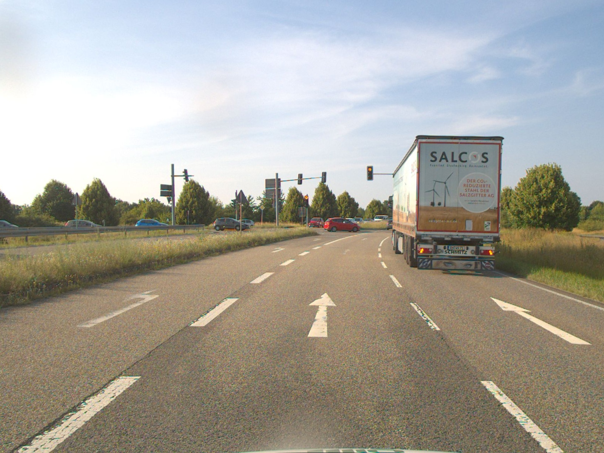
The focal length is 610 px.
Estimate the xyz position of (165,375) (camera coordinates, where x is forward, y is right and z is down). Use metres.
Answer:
(6.11, -1.36, 1.41)

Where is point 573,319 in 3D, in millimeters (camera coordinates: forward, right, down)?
(9924, 4482, 1470)

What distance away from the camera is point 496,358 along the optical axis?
22.8 ft

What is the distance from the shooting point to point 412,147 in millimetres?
20281

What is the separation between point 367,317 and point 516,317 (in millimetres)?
2541

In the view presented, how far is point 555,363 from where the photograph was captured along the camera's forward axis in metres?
6.80

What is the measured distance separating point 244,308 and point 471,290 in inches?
231

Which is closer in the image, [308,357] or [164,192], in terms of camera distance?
[308,357]

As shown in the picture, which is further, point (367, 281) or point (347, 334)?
point (367, 281)

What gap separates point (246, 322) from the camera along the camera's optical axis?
30.3 ft

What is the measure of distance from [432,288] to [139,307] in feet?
22.3

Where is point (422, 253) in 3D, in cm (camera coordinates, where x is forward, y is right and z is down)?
(1888, 375, 79)

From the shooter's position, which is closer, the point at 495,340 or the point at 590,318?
the point at 495,340

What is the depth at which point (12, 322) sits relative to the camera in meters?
8.97

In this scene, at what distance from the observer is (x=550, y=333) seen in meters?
8.67

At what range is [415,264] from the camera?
20782 mm

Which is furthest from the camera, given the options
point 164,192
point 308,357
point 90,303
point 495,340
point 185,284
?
point 164,192

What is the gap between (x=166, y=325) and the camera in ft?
29.4

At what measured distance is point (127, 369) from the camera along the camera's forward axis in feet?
21.0

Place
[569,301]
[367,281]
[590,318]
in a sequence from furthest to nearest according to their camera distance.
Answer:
[367,281], [569,301], [590,318]

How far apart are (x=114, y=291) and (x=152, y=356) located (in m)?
6.44

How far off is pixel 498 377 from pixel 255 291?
26.0 ft

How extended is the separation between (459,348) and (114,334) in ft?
14.7
